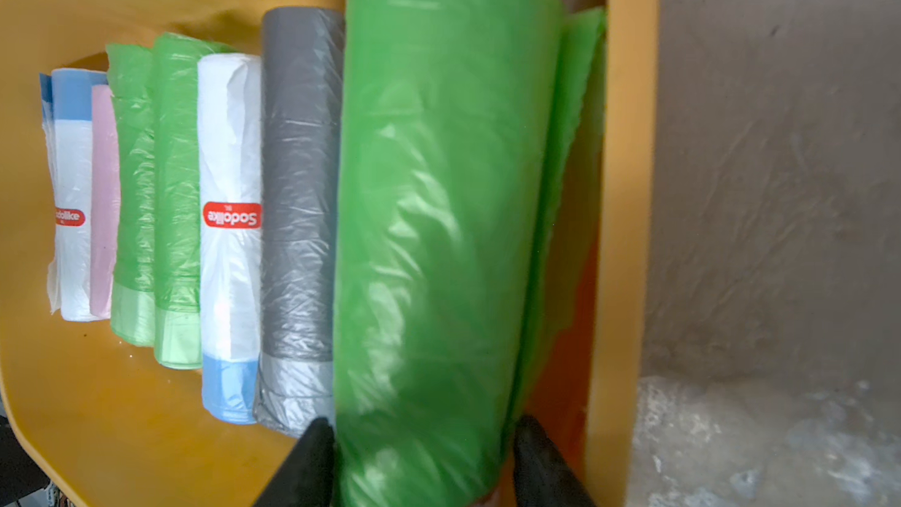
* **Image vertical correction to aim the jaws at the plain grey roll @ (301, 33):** Up
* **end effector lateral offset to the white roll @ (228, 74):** Left by 8.1 centimetres
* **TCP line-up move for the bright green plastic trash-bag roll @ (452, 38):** Right by 0.5 centimetres, up by 8.1 centimetres
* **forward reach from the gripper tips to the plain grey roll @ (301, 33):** 9.8 centimetres
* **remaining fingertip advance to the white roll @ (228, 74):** 11.2 centimetres
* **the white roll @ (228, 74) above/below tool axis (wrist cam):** Up by 6.0 centimetres
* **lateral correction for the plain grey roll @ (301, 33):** Left
